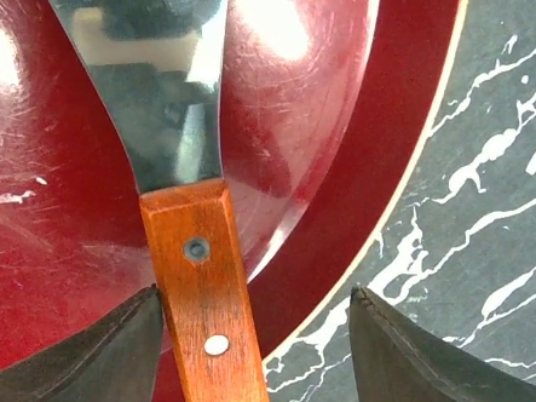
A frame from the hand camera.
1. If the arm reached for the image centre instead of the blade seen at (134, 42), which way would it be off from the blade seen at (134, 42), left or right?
right
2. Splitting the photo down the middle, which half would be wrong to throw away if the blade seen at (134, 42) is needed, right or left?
left
